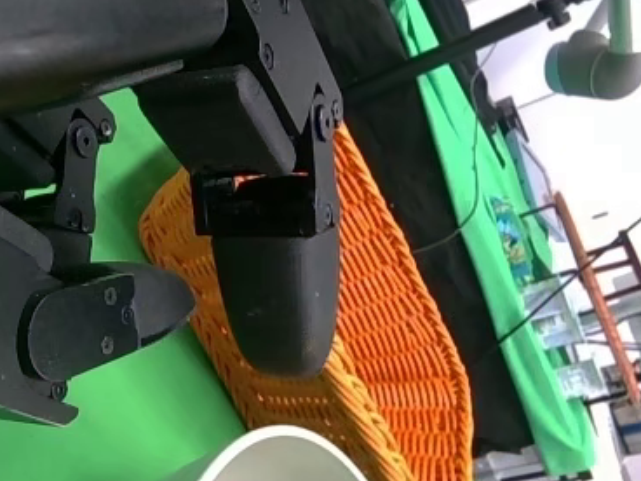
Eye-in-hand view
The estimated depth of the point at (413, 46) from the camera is 87.0 cm.
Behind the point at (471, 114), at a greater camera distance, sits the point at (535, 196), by 44.0 cm.
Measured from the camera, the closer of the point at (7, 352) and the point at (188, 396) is the point at (7, 352).
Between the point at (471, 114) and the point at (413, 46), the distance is 20.7 cm.
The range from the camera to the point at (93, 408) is 28.6 cm.
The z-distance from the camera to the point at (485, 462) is 105.3 cm.
